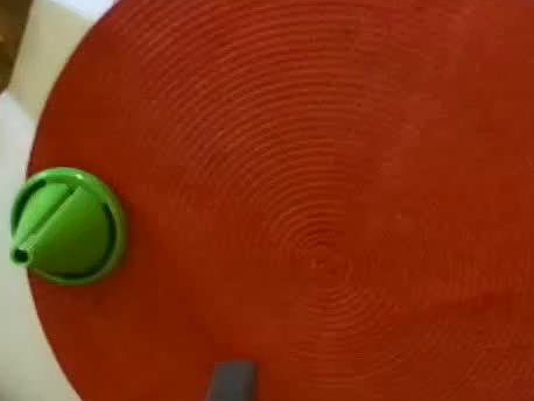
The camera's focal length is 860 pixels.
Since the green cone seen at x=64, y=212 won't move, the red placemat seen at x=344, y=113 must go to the left in the image to meet it.
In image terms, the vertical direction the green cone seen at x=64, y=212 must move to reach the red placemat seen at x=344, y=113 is up.
